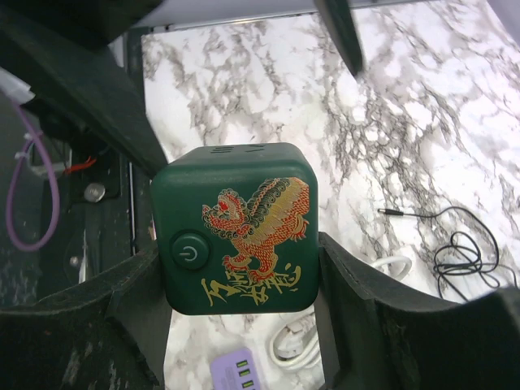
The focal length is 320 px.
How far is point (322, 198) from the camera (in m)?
0.48
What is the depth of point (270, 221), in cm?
10.5
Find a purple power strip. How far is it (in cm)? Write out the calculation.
Position in the image: (233, 371)
Endpoints: (212, 377), (254, 368)
Apparent span = sqrt((254 - 212)^2 + (377 - 368)^2) = 43 px
Actual span: about 4.9 cm
Distance from the camera = focal length * actual span / apparent span = 320 * 4.9 / 43 = 36.5 cm
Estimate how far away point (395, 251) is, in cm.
44.8
